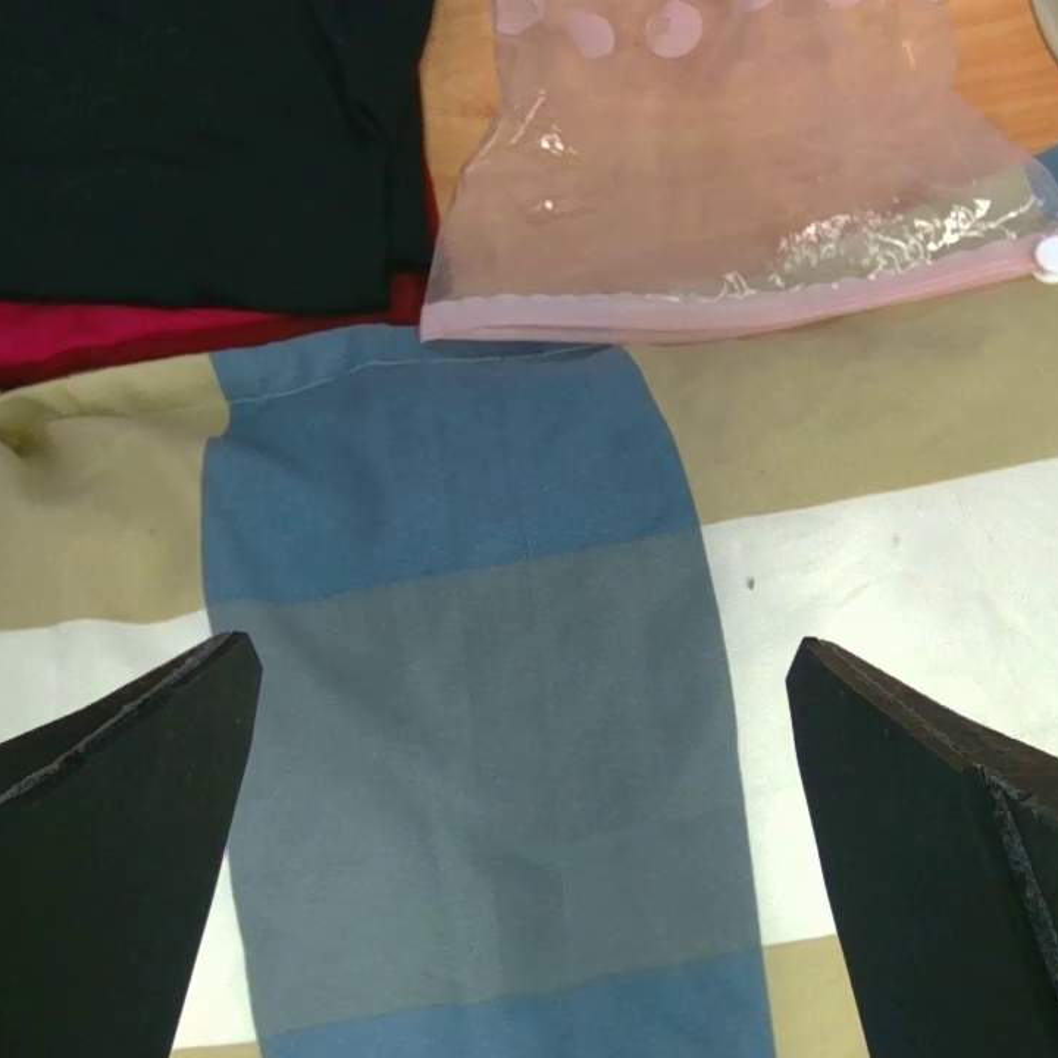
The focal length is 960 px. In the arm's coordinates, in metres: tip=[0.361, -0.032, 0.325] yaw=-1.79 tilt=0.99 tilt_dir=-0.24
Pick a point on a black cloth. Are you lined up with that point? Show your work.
Black cloth: pixel (83, 132)
Spot straight below the gripper: (512, 652)
Error right in the picture ~ -0.194 m
Error up in the picture ~ 0.228 m
Picture right, in the arm's axes = (cos(yaw), sin(yaw)) = (cos(-1.79), sin(-1.79)) = (-0.217, -0.976)
Picture up, in the arm's axes = (-sin(yaw), cos(yaw)) = (0.976, -0.217)
Move = error right * picture right + error up * picture up = -0.194 * (-0.217, -0.976) + 0.228 * (0.976, -0.217) = (0.265, 0.140) m
Goal = tip + move = (0.361, -0.032) + (0.265, 0.140) = (0.626, 0.108) m
Distance to move = sqrt(0.265**2 + 0.140**2) = 0.300 m
Lined up (within 0.02 m)? 0.300 >= 0.02, so no
